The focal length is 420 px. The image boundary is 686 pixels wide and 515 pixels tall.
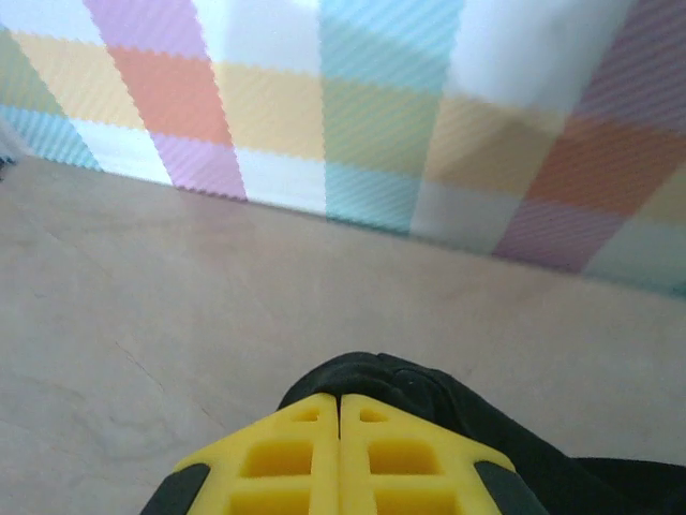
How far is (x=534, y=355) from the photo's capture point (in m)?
0.365

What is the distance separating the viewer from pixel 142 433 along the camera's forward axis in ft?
1.099

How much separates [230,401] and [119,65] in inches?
11.46

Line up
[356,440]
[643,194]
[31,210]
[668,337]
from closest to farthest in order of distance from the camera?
[356,440] → [643,194] → [668,337] → [31,210]

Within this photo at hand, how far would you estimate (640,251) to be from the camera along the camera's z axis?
1.235 ft

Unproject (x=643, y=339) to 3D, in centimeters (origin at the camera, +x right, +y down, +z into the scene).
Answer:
(27.4, 7.2, 37.2)

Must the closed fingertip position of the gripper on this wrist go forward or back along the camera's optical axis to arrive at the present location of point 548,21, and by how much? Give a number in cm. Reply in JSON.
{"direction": "forward", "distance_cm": 14.5}

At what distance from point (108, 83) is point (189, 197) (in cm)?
13.5

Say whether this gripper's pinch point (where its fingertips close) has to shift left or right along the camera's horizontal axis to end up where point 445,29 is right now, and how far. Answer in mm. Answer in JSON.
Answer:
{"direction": "right", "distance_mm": 66}

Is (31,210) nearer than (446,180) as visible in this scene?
No

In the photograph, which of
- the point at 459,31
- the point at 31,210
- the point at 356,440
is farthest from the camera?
the point at 31,210

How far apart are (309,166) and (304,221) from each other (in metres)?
0.069

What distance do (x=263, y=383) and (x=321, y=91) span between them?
23.9cm

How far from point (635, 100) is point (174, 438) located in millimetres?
407

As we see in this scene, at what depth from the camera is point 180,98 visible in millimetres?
355

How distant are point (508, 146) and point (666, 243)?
0.578ft

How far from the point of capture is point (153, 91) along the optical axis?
0.357 metres

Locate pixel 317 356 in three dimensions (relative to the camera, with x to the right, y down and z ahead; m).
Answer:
(-0.017, 0.085, 0.366)

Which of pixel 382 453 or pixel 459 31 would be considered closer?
pixel 382 453

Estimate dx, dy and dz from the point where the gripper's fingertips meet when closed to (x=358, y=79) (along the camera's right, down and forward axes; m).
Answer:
(0.015, -0.163, 0.207)

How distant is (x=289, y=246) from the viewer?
0.425 m

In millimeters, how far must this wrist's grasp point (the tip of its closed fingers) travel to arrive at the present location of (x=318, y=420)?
16

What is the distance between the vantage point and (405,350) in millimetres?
369

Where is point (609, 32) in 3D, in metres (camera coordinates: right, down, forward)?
(0.154, -0.128, 0.236)

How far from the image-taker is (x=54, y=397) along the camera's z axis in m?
0.350

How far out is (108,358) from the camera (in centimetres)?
36.7
